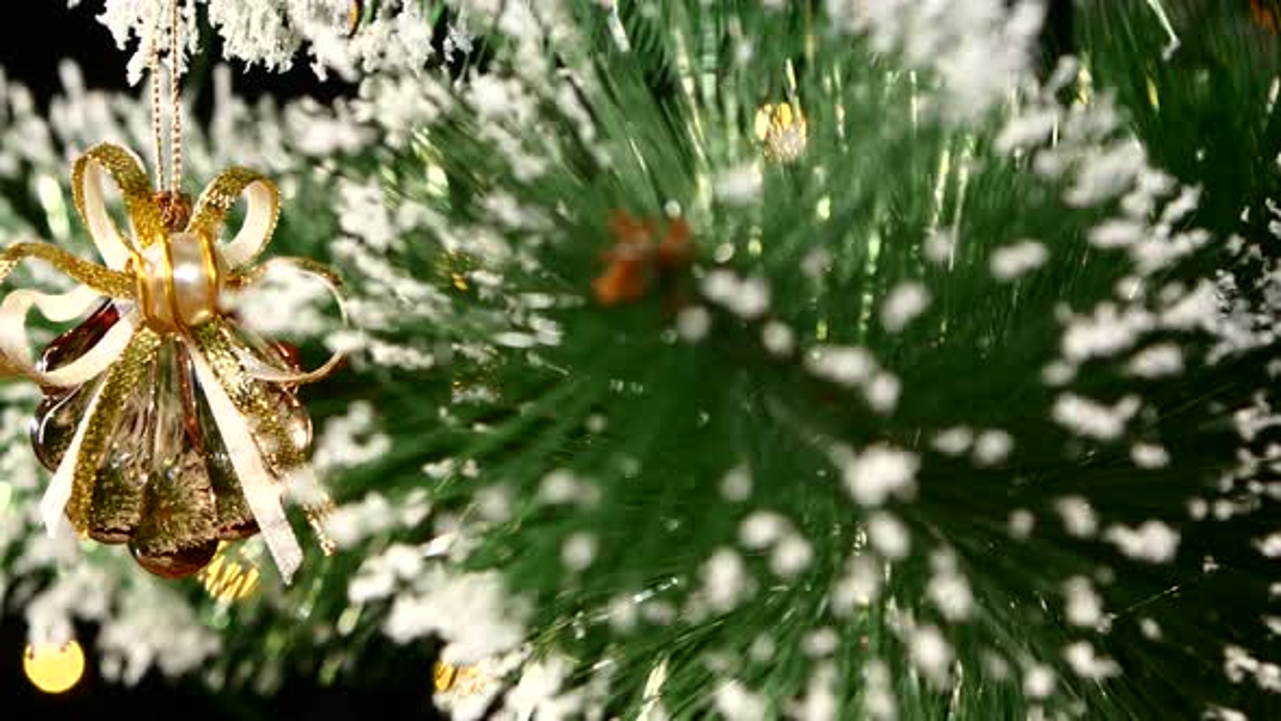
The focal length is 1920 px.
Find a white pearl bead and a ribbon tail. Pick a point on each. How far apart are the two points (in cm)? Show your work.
White pearl bead: at (179, 283), depth ≈ 24.7 cm
Ribbon tail: at (250, 470), depth ≈ 25.8 cm
Difference in the image plane ≈ 2.6 cm
Depth difference = 25.8 − 24.7 = 1.1 cm
Total distance = √(difference in the image plane² + depth difference²) = √(2.6² + 1.1²) = 2.8 cm
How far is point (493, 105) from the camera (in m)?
0.23
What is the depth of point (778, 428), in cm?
20.4
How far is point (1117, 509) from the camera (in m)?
0.24
